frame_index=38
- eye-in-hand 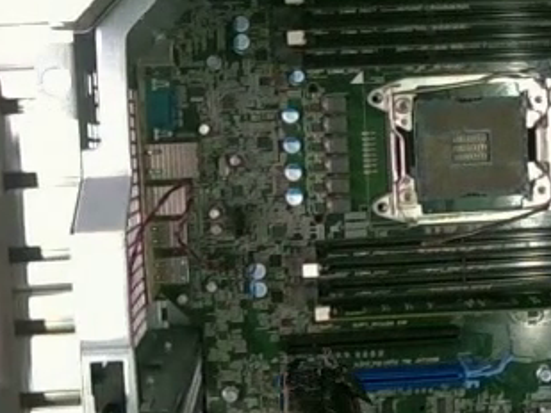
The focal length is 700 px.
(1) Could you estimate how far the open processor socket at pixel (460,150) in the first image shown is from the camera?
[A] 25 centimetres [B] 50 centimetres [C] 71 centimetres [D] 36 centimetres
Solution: D
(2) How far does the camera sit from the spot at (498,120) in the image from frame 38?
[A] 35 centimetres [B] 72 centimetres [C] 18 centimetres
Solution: A
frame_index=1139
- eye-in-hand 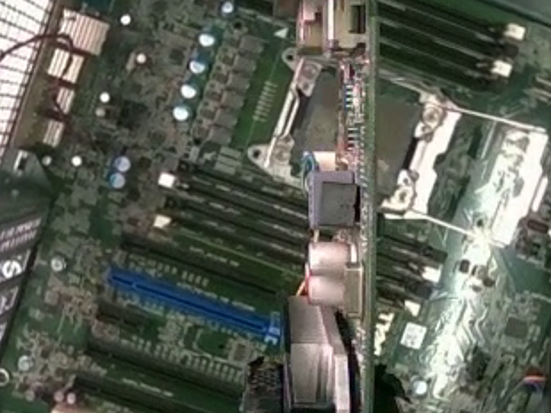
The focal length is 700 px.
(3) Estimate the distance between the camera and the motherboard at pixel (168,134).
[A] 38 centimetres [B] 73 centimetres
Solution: A
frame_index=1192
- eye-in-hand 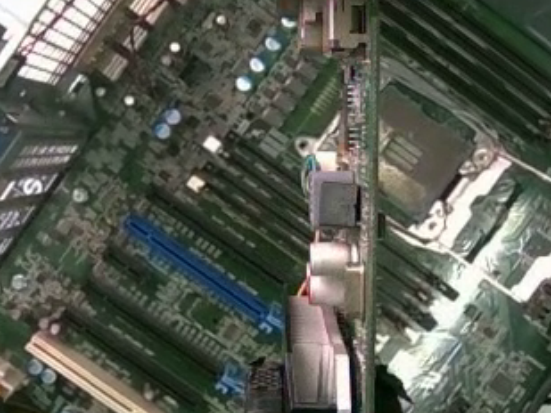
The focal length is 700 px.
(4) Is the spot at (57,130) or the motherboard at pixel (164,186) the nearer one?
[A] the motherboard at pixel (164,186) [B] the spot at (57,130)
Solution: B
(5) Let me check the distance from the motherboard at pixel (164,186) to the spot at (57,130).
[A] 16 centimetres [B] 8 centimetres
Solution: B
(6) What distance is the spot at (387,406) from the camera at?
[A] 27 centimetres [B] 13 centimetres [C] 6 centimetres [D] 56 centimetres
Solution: B
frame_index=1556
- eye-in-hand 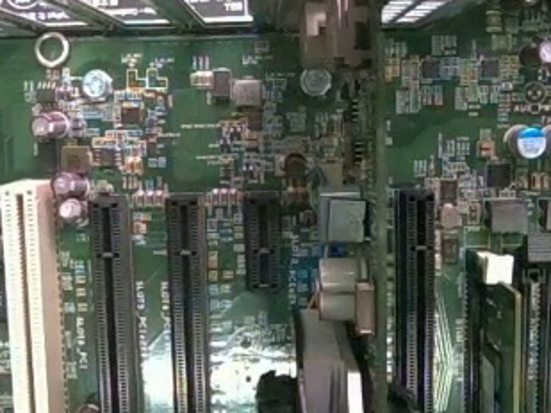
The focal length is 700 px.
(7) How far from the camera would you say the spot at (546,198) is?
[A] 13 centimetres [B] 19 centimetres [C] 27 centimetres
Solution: B
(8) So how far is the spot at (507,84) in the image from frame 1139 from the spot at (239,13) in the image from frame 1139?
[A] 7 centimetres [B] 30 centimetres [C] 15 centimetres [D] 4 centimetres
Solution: C
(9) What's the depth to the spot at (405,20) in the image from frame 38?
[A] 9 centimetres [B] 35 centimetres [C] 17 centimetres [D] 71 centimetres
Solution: B
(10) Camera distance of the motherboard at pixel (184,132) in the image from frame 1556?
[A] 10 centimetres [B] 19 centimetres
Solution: B
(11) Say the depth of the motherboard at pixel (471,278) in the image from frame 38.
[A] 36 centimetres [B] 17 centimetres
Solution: A
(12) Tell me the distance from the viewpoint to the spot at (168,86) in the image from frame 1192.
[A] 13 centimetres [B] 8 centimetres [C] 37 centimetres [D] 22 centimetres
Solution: C
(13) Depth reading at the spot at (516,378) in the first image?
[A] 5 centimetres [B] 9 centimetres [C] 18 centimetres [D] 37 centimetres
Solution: D
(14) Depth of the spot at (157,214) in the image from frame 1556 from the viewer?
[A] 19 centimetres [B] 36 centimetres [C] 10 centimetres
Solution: A
